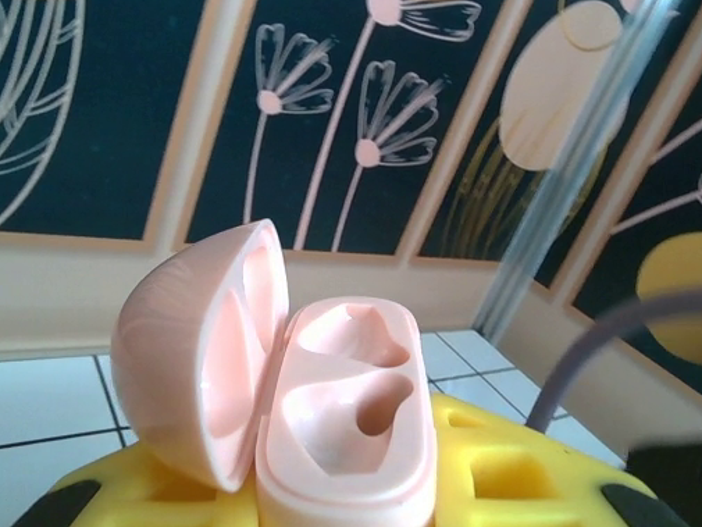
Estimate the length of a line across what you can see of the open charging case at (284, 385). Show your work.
Real size: about 4.4 cm
Opposite edges: (152, 273), (433, 512)
Size in pixels = sqrt((433 - 152)^2 + (512 - 273)^2) = 369 px
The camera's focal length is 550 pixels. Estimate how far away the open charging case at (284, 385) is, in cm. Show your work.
Depth = focal length * real size / size in pixels = 550 * 4.4 / 369 = 6.6 cm
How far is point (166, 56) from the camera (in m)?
0.48
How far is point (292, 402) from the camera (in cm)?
6.9
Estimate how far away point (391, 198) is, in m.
0.71
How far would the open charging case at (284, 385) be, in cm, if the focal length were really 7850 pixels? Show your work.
Depth = focal length * real size / size in pixels = 7850 * 4.4 / 369 = 93.6 cm
